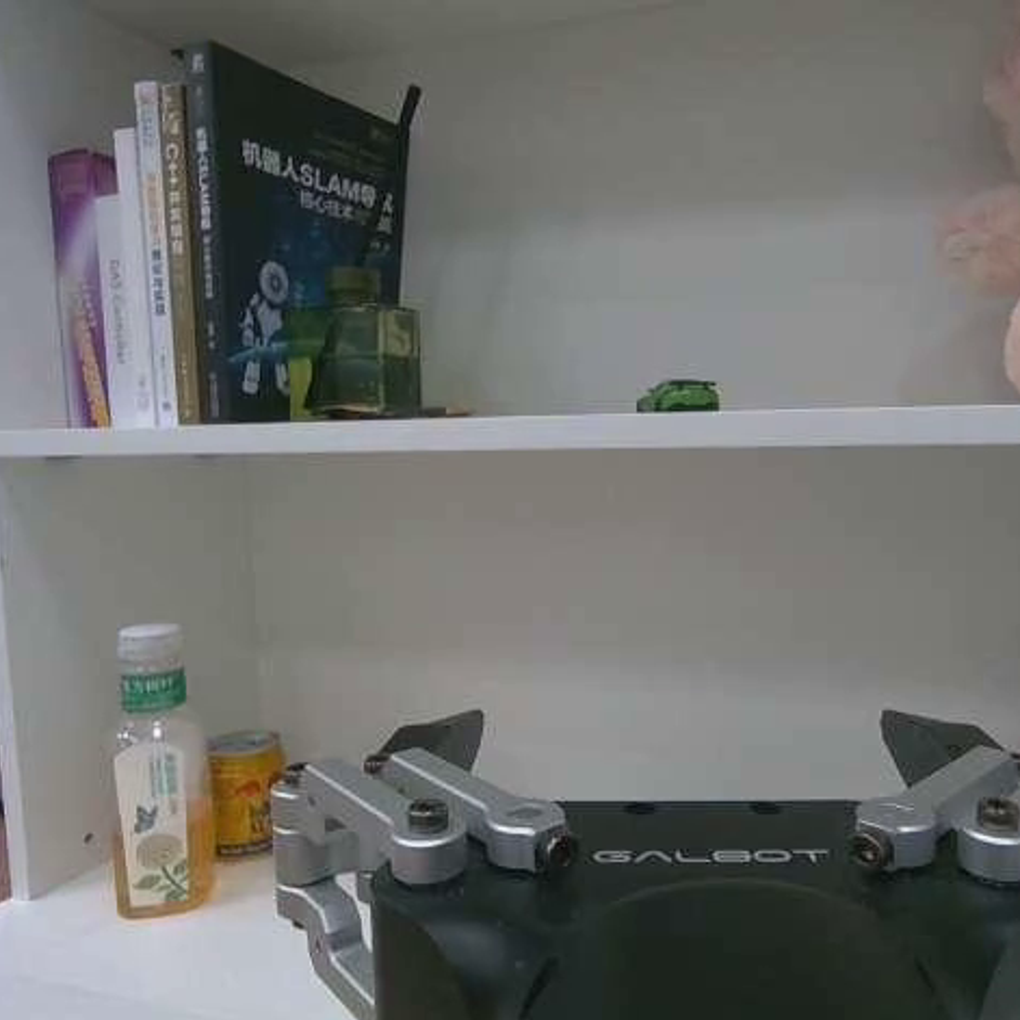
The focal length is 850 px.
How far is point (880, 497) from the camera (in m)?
0.635
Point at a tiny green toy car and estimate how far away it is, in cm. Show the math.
Position in the image: (683, 395)
Opposite edges: (643, 397), (717, 394)
Apparent span = sqrt((717 - 643)^2 + (397 - 394)^2) = 74 px
True span ≈ 4.8 cm
Depth = focal length * true span / apparent span = 850 * 4.8 / 74 = 55.1 cm
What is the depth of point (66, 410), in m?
0.638
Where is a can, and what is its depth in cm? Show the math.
Position in the image: (243, 759)
Opposite edges: (246, 730), (246, 854)
Apparent span = 854 - 730 = 124 px
True span ≈ 9.7 cm
Depth = focal length * true span / apparent span = 850 * 9.7 / 124 = 66.5 cm
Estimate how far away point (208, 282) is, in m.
0.579
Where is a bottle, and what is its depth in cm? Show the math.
Position in the image: (163, 843)
Opposite edges: (163, 624), (163, 914)
Apparent span = 914 - 624 = 290 px
True span ≈ 20.5 cm
Depth = focal length * true span / apparent span = 850 * 20.5 / 290 = 60.1 cm
